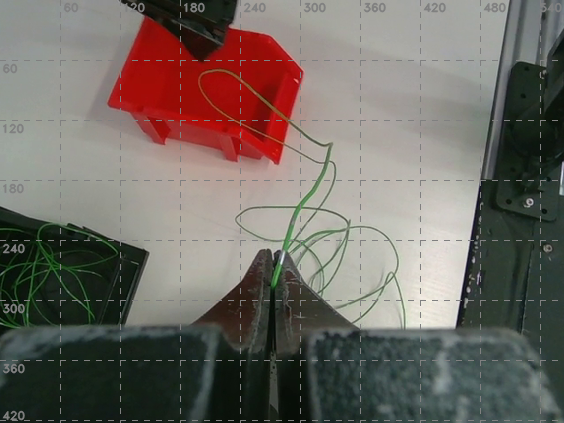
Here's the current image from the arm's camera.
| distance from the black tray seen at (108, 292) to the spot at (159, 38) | 28.7 cm |
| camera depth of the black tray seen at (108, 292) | 36.3 cm |
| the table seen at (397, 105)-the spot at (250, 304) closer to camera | the spot at (250, 304) |
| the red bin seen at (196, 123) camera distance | 38.1 cm |
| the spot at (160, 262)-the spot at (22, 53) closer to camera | the spot at (160, 262) |
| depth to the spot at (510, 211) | 43.3 cm |
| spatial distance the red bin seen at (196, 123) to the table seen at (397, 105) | 25.0 cm |
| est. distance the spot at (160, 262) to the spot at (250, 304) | 35.4 cm |
